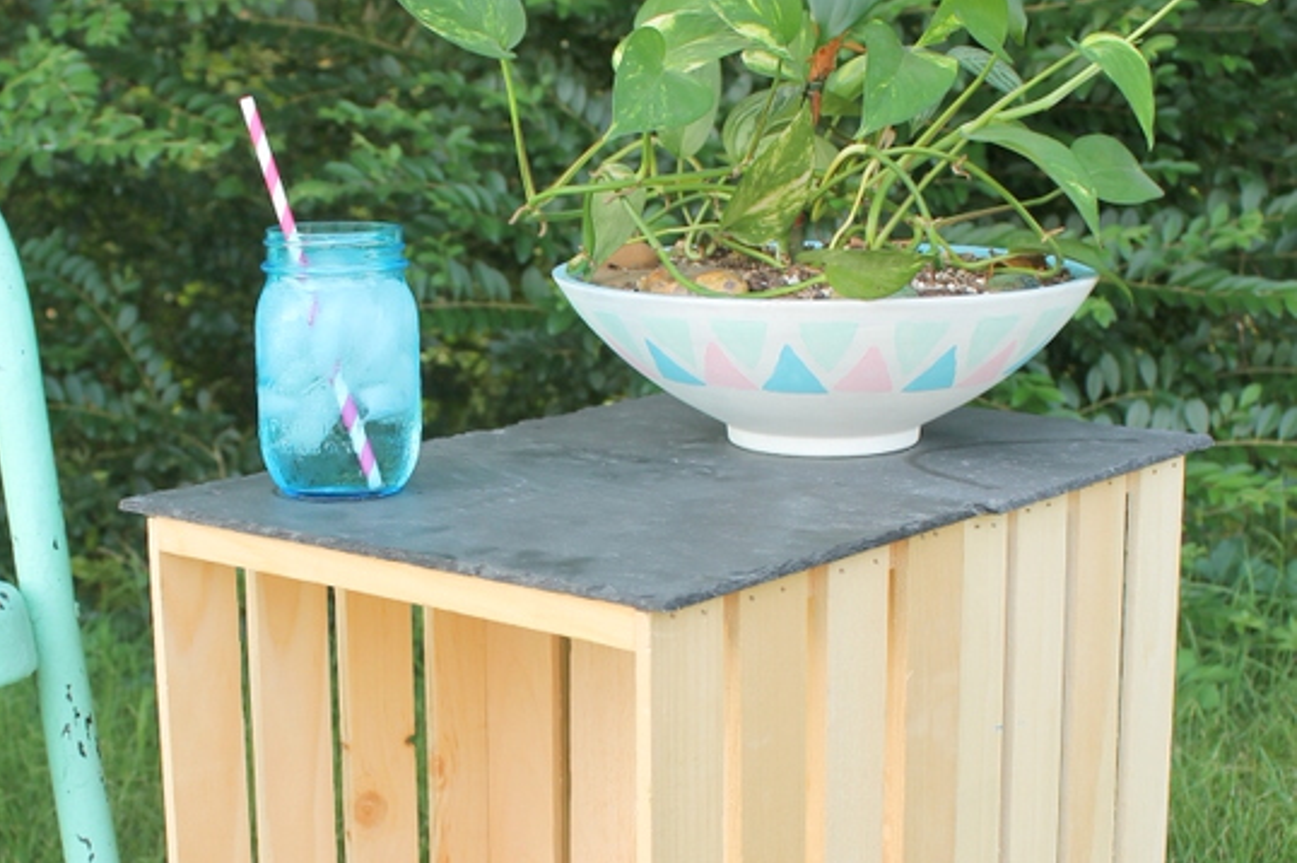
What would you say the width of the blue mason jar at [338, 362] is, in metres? 0.08 m.
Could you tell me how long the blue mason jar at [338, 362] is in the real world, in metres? 0.13 m.
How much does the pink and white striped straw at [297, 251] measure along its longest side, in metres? 0.20 m.
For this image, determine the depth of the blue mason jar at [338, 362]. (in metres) 1.50 m.
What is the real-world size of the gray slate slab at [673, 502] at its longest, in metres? 0.52 m.
